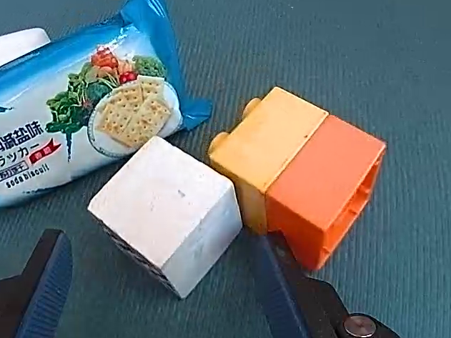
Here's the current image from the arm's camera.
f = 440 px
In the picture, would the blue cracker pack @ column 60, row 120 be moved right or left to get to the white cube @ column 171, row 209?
right
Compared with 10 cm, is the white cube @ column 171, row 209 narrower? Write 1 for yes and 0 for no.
1
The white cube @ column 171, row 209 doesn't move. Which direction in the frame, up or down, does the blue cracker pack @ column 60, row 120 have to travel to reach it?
down
